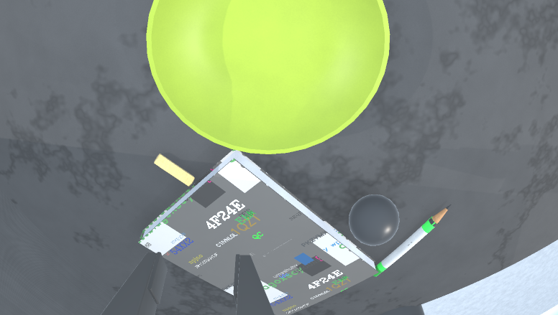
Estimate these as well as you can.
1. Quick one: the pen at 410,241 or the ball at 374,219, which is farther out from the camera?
The pen
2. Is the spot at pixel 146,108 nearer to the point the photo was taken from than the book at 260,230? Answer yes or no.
Yes
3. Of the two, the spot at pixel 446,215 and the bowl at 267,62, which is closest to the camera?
The bowl at 267,62
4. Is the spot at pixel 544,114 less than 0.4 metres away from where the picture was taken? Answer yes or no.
Yes
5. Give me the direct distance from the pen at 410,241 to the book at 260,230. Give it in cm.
15.4 centimetres
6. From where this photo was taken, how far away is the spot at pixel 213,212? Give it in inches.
9.6 inches
